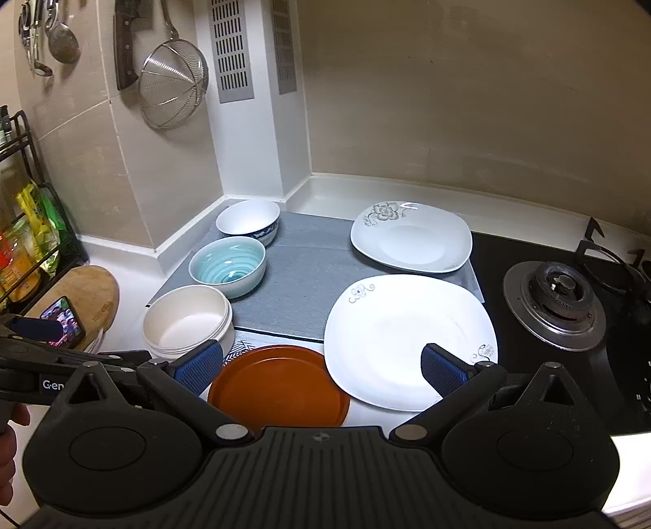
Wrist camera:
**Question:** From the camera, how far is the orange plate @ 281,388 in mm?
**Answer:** Depth: 319 mm.

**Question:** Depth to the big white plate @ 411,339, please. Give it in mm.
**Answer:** It's roughly 355 mm from the lens.

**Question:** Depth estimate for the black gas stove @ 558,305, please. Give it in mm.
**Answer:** Roughly 338 mm from the viewpoint.

